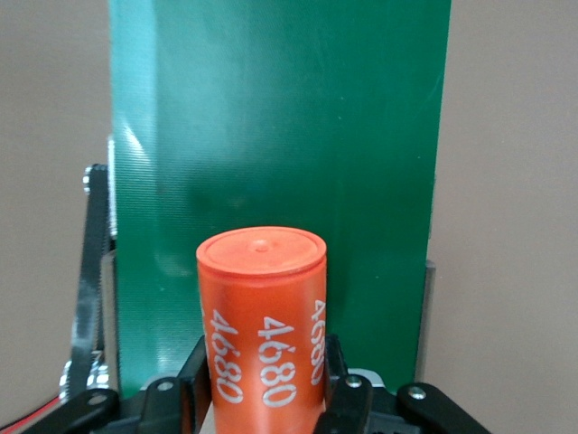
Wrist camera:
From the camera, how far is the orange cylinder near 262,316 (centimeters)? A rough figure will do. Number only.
11
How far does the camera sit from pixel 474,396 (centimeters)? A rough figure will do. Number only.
26
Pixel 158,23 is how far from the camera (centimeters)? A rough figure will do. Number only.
15
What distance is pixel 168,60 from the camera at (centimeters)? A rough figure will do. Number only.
15
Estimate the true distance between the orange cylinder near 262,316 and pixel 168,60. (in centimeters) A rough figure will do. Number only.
12
